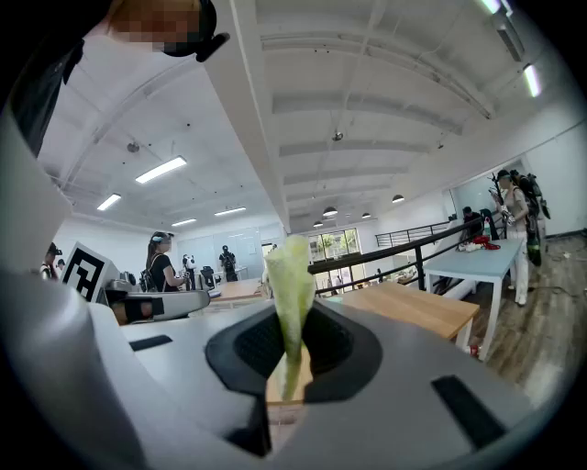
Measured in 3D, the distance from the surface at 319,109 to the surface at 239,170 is 2.67 m.
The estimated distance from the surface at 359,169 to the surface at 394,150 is 1.35 m.
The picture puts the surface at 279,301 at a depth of 0.08 m.
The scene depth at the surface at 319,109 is 1.96 m.
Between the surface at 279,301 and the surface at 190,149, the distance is 3.77 m.
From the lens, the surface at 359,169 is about 4.36 m away.
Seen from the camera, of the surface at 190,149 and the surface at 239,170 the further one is the surface at 239,170.
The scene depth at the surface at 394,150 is 3.31 m.
